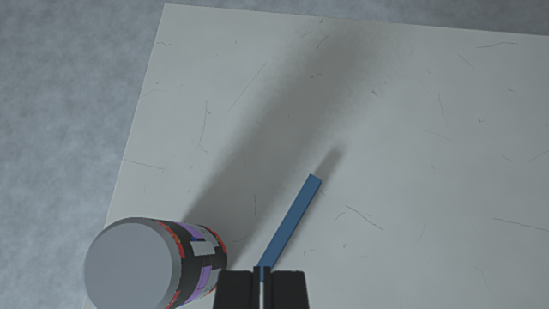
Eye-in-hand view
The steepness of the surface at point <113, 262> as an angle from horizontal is 0 deg.
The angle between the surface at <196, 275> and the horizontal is 90 deg.
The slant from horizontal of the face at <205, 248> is 90 deg.
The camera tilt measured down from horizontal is 75 deg.
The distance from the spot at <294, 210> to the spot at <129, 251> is 0.14 m.
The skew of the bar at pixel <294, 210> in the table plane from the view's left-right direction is 59 deg.
